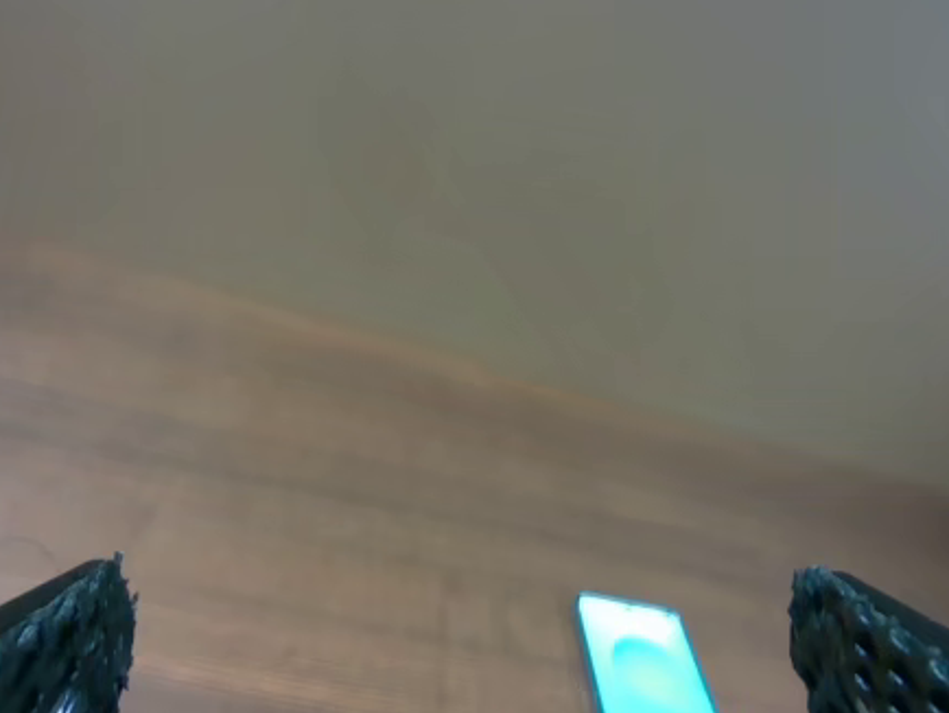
To point the jaws dead-on at the phone, how much should they move horizontally and vertically in the end effector's frame?
(A) left by 3.7 inches; up by 10.0 inches (B) right by 3.7 inches; up by 10.0 inches (C) left by 3.7 inches; down by 10.0 inches (D) right by 3.7 inches; down by 10.0 inches
-> (D) right by 3.7 inches; down by 10.0 inches
Checking: how far is the phone from my camera right now?
(A) 39.9 inches (B) 14.3 inches (C) 23.9 inches
-> (B) 14.3 inches
